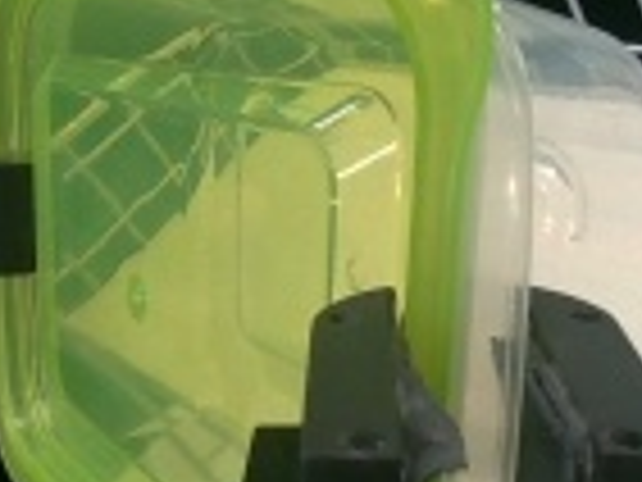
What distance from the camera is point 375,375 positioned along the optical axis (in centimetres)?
8.8

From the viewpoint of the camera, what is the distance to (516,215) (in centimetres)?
9.6

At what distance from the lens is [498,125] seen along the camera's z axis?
9.5cm

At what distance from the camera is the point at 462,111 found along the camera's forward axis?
0.095 meters
